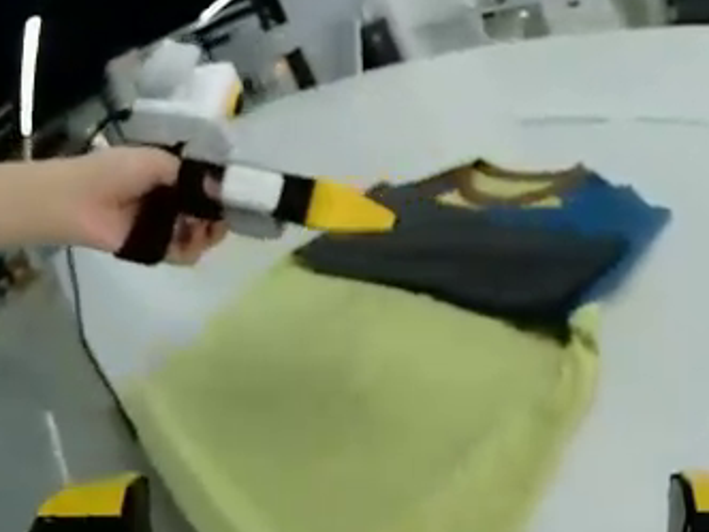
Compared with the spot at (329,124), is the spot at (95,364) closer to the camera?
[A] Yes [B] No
A
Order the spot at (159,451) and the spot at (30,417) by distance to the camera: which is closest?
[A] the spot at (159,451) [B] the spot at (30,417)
A
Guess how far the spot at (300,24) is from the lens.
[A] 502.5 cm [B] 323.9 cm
B
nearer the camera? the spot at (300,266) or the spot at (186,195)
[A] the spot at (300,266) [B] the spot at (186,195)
B
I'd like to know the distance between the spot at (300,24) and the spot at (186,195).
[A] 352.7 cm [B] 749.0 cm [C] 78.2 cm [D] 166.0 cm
A
